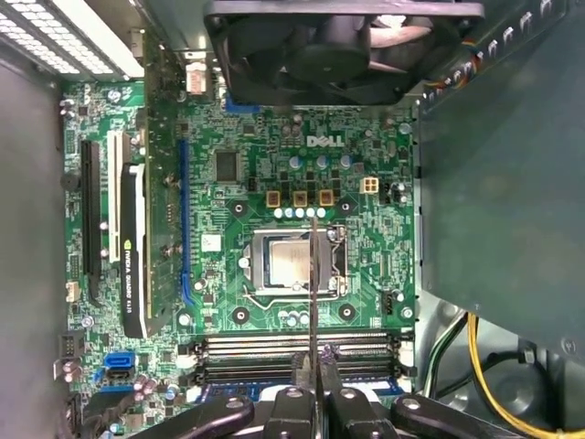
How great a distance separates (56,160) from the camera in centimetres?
24.6

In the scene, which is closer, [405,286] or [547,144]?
[547,144]

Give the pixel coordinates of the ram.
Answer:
[312,265]

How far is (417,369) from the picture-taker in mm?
246

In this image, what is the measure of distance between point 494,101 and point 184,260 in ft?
0.661

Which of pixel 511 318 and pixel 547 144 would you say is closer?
pixel 547 144

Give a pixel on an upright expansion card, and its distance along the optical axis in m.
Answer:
[137,247], 0.181 m

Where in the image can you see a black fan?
(337, 45)

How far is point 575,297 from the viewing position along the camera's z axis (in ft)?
0.429

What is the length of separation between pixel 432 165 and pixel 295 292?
129 mm

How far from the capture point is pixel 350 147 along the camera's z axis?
259mm

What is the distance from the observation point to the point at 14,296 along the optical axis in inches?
8.01

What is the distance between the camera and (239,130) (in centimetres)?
25.5

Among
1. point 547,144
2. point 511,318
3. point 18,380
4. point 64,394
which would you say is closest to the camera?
point 547,144

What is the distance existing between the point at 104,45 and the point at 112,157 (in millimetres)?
68

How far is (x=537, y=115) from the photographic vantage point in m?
0.148

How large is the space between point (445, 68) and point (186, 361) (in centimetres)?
24.5

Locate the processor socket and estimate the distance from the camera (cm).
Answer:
[291,260], 25.2 cm

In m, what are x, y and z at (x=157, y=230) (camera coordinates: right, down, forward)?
(-0.071, 0.003, 0.192)

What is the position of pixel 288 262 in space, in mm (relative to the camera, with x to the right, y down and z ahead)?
(-2, 26, 252)

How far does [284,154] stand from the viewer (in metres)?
0.256
